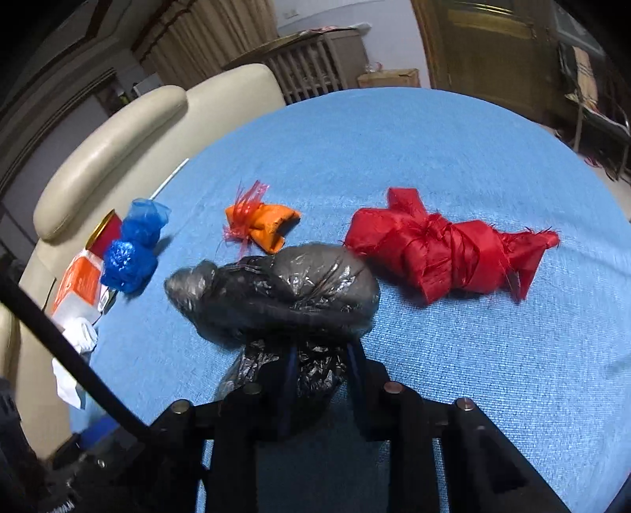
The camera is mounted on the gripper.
The camera sees the table near (473, 355) at a depth of 10.2 centimetres.
The depth of point (321, 406) is 11.2 centimetres.
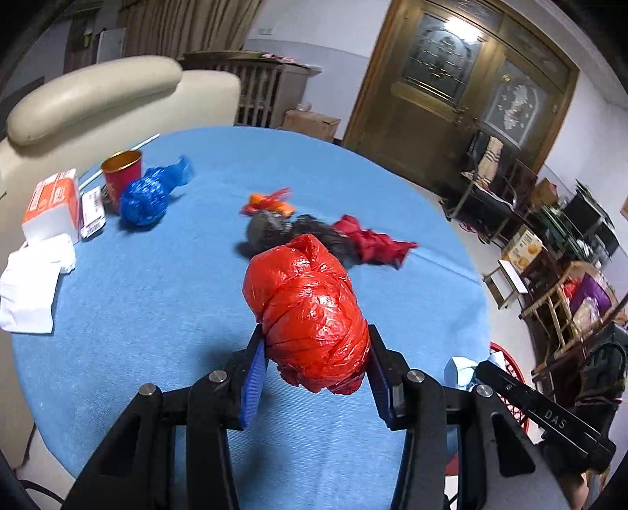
The camera sees the crumpled red plastic bag near (309, 314) at a depth of 9.3 centimetres.
The depth of point (485, 319) is 31.5 centimetres.
